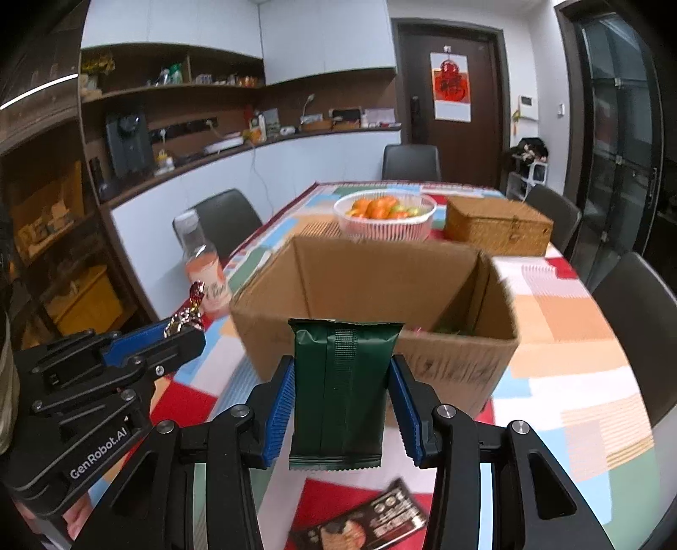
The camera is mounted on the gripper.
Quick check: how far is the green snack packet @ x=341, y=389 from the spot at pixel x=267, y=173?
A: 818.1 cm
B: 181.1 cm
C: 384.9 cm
B

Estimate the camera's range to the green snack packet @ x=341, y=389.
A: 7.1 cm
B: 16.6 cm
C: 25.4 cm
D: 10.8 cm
D

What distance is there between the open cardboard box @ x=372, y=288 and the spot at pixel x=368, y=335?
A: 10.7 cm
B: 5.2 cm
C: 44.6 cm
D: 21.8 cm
D

